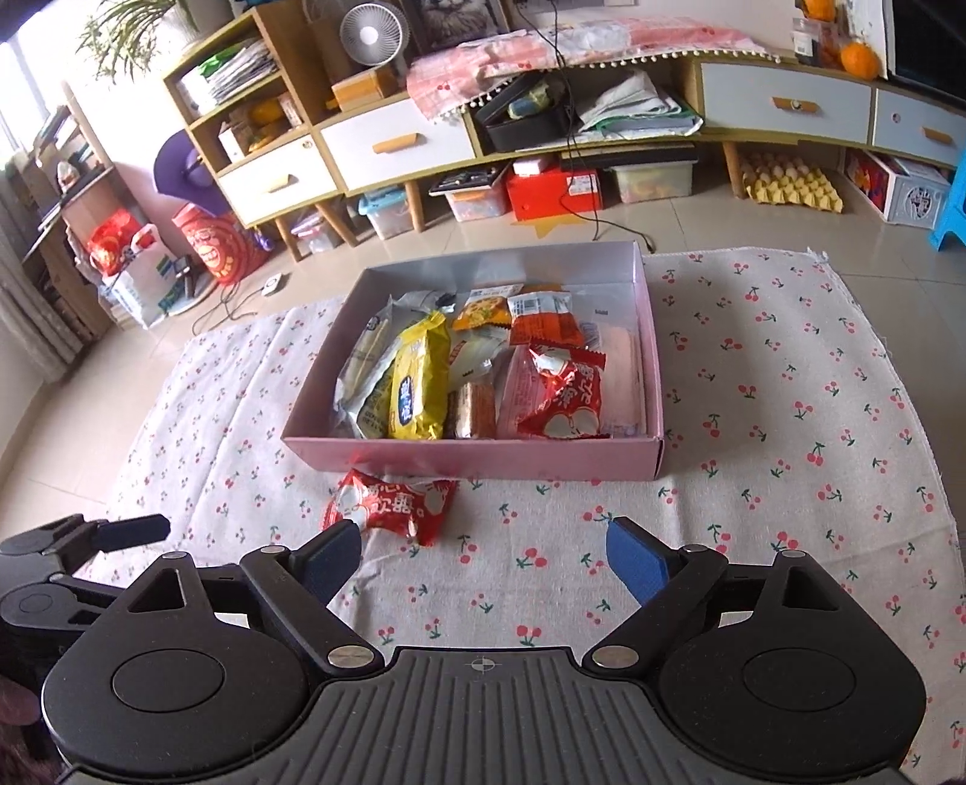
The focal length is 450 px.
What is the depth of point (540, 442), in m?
0.243
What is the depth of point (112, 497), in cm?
39.2
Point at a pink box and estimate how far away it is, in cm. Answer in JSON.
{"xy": [581, 265], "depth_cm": 36.3}
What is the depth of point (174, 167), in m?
0.997
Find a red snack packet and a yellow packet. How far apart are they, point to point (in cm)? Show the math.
Red snack packet: pixel (410, 511), depth ≈ 26.6 cm
Yellow packet: pixel (421, 372), depth ≈ 28.0 cm
Difference in the image plane ≈ 8.5 cm
Depth difference = 28.0 - 26.6 = 1.4 cm
Straight-line distance = √(difference in the image plane² + depth difference²) = √(8.5² + 1.4²) = 8.6 cm
